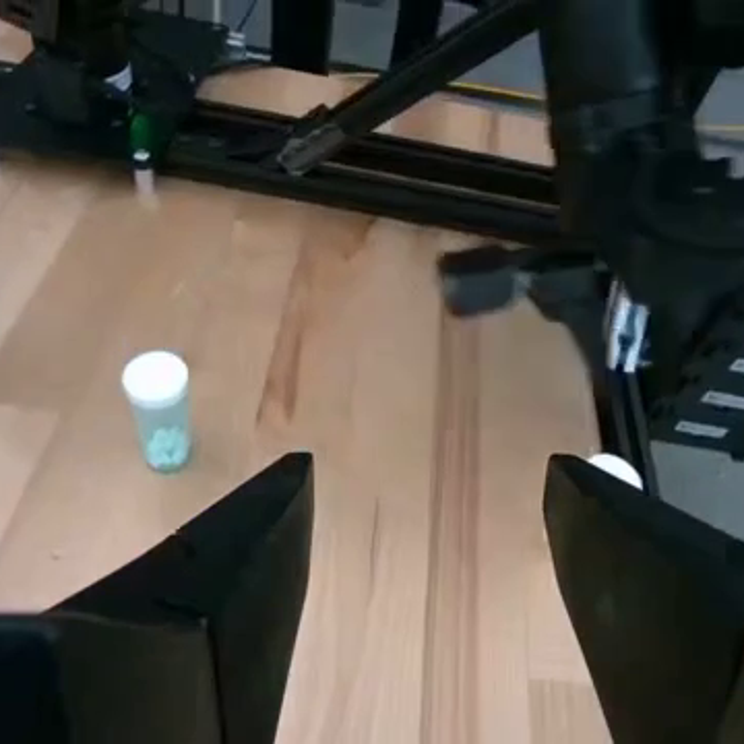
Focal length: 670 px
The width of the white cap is 25 mm.
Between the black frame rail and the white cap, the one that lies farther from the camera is the black frame rail.
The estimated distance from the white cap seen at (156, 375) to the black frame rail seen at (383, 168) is 280 mm.
